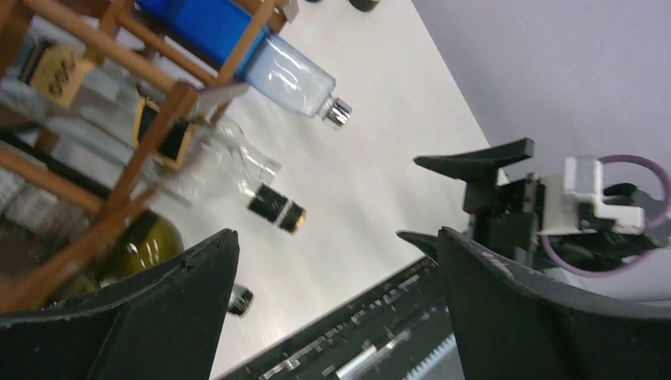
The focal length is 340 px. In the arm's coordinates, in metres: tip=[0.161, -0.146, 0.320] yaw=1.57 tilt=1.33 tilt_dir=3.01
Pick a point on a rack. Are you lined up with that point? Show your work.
Rack: pixel (201, 96)
Going straight down, the gripper lands at: (215, 303)
Offset right in the image: about -0.062 m
Offset up in the image: about 0.109 m
Image right, in the arm's axes = (cos(yaw), sin(yaw)) = (cos(1.57), sin(1.57)) = (0.001, 1.000)
Image up, in the arm's axes = (-sin(yaw), cos(yaw)) = (-1.000, 0.001)
Move = offset right * image right + offset up * image up = -0.062 * (0.001, 1.000) + 0.109 * (-1.000, 0.001) = (-0.109, -0.062) m
Goal = tip + move = (0.161, -0.146) + (-0.109, -0.062) = (0.052, -0.208) m
Length of the move = sqrt((-0.109)^2 + (-0.062)^2) = 0.125 m
Lined up (within 0.02 m)? 0.125 >= 0.02, so no
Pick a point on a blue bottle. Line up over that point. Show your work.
Blue bottle: pixel (210, 21)
Going straight down, the gripper lands at: (215, 303)
Offset right in the image: about -0.066 m
Offset up in the image: about 0.253 m
Image right, in the arm's axes = (cos(yaw), sin(yaw)) = (cos(1.57), sin(1.57)) = (0.001, 1.000)
Image up, in the arm's axes = (-sin(yaw), cos(yaw)) = (-1.000, 0.001)
Move = offset right * image right + offset up * image up = -0.066 * (0.001, 1.000) + 0.253 * (-1.000, 0.001) = (-0.253, -0.066) m
Goal = tip + move = (0.161, -0.146) + (-0.253, -0.066) = (-0.092, -0.212) m
Length of the move = sqrt((-0.253)^2 + (-0.066)^2) = 0.261 m
Lined up to begin with (within 0.02 m)? 0.261 >= 0.02, so no
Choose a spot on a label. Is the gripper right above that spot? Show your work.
Label: pixel (62, 69)
Going straight down, the gripper lands at: (215, 303)
Offset right in the image: about -0.155 m
Offset up in the image: about 0.137 m
Image right, in the arm's axes = (cos(yaw), sin(yaw)) = (cos(1.57), sin(1.57)) = (0.001, 1.000)
Image up, in the arm's axes = (-sin(yaw), cos(yaw)) = (-1.000, 0.001)
Move = offset right * image right + offset up * image up = -0.155 * (0.001, 1.000) + 0.137 * (-1.000, 0.001) = (-0.137, -0.155) m
Goal = tip + move = (0.161, -0.146) + (-0.137, -0.155) = (0.024, -0.301) m
Length of the move = sqrt((-0.137)^2 + (-0.155)^2) = 0.207 m
Lined up (within 0.02 m)? 0.207 >= 0.02, so no
